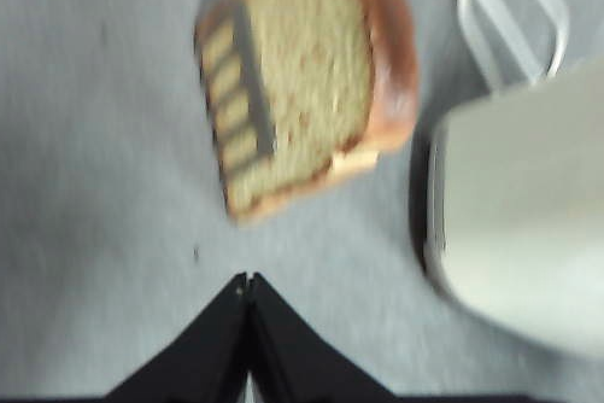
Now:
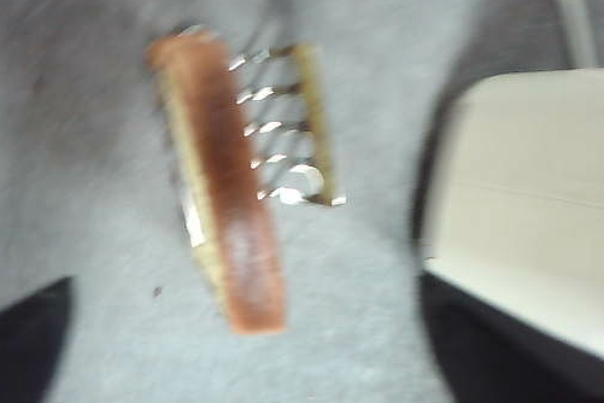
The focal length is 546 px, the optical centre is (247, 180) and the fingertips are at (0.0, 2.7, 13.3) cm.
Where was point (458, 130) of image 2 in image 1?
[440, 147]
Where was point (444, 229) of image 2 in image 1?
[444, 216]
